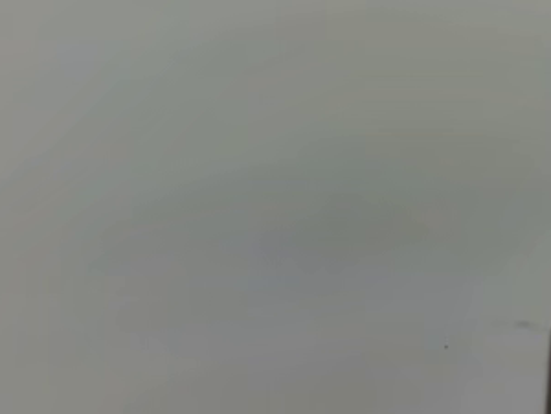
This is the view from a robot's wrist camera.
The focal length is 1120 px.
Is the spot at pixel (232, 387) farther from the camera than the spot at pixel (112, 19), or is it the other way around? the spot at pixel (112, 19)
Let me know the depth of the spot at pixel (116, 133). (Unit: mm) 528 mm
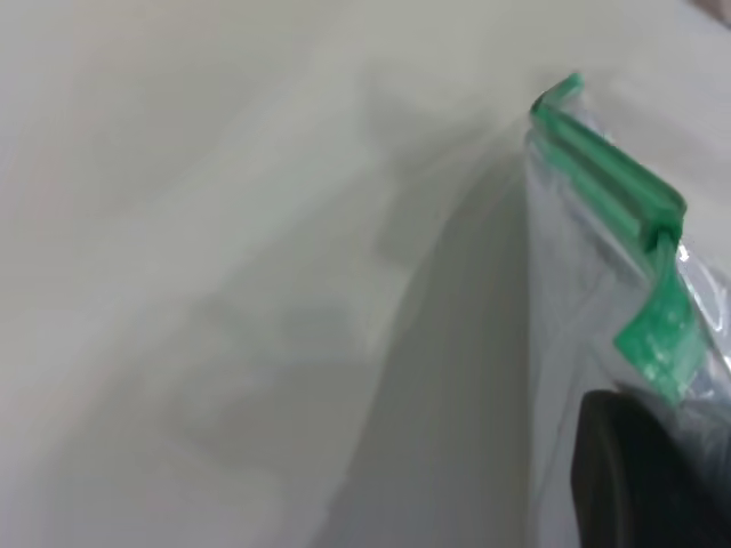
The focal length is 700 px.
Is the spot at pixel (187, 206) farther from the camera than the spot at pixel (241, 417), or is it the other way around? the spot at pixel (187, 206)
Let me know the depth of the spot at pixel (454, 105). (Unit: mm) 390 mm
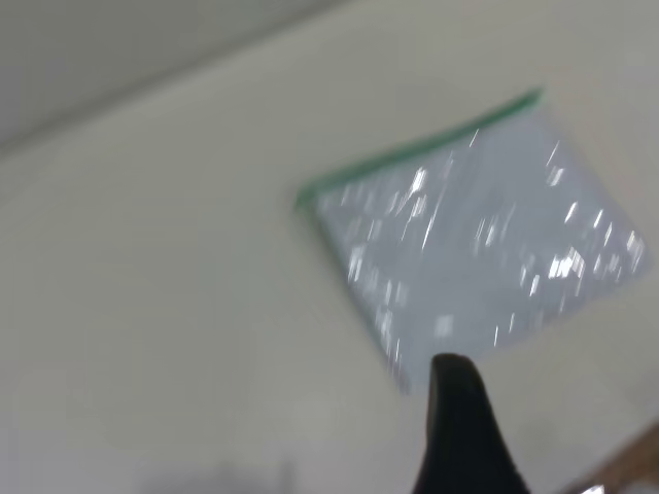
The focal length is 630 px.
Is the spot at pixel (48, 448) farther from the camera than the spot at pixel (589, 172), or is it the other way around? the spot at pixel (589, 172)
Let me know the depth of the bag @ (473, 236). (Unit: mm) 665 mm
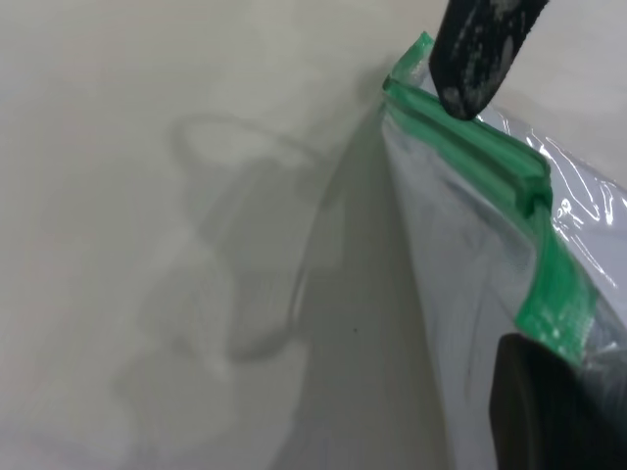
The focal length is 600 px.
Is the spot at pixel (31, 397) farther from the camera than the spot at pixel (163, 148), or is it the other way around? the spot at pixel (163, 148)
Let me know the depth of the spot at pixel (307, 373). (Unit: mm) 227 mm
